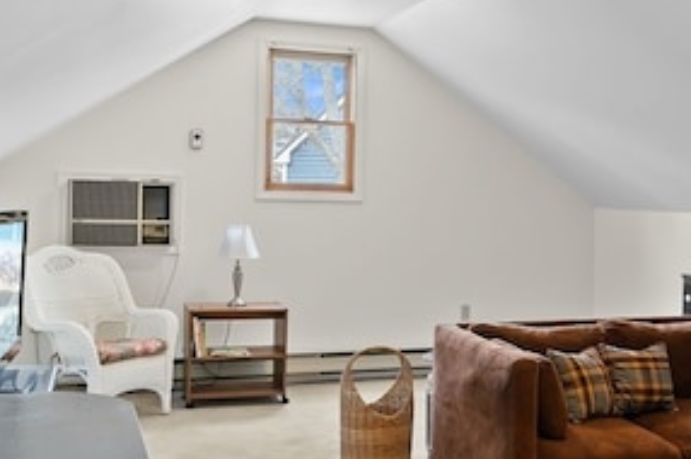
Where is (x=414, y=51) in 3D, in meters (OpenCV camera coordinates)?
(0.53, -1.34, 7.40)

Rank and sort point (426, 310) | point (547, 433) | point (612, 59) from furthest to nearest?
point (426, 310) > point (612, 59) > point (547, 433)

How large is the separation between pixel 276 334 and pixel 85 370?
1.31 metres

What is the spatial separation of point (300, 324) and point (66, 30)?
14.5 ft

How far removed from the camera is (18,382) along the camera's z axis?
382cm

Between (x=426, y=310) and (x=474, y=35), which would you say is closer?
(x=474, y=35)

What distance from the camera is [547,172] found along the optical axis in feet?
26.1

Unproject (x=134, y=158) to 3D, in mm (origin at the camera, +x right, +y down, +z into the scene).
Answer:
(-1467, -503, 7080)

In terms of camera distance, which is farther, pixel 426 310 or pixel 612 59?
pixel 426 310

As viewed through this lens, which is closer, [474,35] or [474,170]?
[474,35]

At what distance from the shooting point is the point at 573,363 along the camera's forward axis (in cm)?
434

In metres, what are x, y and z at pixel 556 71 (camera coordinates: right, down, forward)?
(1.30, -0.97, 5.94)

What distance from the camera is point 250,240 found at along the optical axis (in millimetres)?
6751

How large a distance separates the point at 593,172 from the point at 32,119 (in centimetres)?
403

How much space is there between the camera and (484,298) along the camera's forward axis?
7851 millimetres

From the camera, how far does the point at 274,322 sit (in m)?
7.13

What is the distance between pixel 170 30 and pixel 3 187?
2528 millimetres

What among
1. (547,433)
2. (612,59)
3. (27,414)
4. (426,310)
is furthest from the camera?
(426,310)

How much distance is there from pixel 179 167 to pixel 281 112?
34.4 inches

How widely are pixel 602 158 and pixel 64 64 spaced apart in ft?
13.4

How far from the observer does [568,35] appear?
5.39 meters

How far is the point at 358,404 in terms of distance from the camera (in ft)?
16.3

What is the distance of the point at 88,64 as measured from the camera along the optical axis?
439 centimetres
